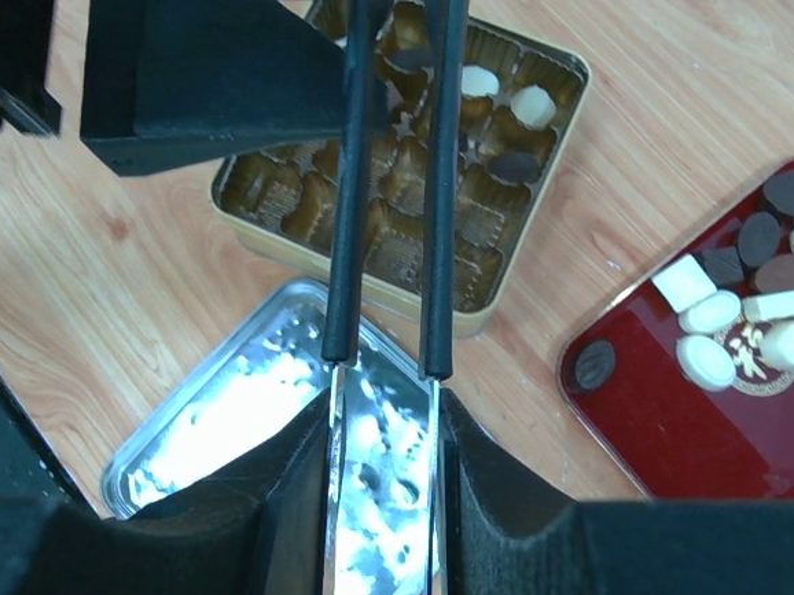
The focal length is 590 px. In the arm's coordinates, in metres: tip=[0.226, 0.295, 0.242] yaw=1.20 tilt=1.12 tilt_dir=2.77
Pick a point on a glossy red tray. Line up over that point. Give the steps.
Glossy red tray: at (757, 440)
Spot straight below the gripper: (400, 450)
Offset right in the image: about 0.221 m
Offset up in the image: about 0.005 m
Image right, in the arm's axes = (cos(yaw), sin(yaw)) = (cos(1.20), sin(1.20)) = (0.362, 0.932)
Image up, in the arm's axes = (-sin(yaw), cos(yaw)) = (-0.932, 0.362)
Move = offset right * image right + offset up * image up = 0.221 * (0.362, 0.932) + 0.005 * (-0.932, 0.362) = (0.075, 0.208) m
Target = tip + move = (0.226, 0.295) + (0.075, 0.208) = (0.301, 0.503) m
Length of the move = sqrt(0.075^2 + 0.208^2) = 0.221 m
Lined up to begin with (within 0.02 m)? 0.221 >= 0.02, so no
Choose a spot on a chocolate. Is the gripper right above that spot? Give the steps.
Chocolate: at (786, 274)
Spot straight below the gripper: (400, 450)
Offset right in the image: about 0.240 m
Offset up in the image: about 0.105 m
Image right, in the arm's axes = (cos(yaw), sin(yaw)) = (cos(1.20), sin(1.20)) = (0.362, 0.932)
Image up, in the arm's axes = (-sin(yaw), cos(yaw)) = (-0.932, 0.362)
Move = offset right * image right + offset up * image up = 0.240 * (0.362, 0.932) + 0.105 * (-0.932, 0.362) = (-0.011, 0.262) m
Target = tip + move = (0.226, 0.295) + (-0.011, 0.262) = (0.215, 0.557) m
Length of the move = sqrt((-0.011)^2 + 0.262^2) = 0.262 m
Lined up (within 0.02 m)? 0.262 >= 0.02, so no
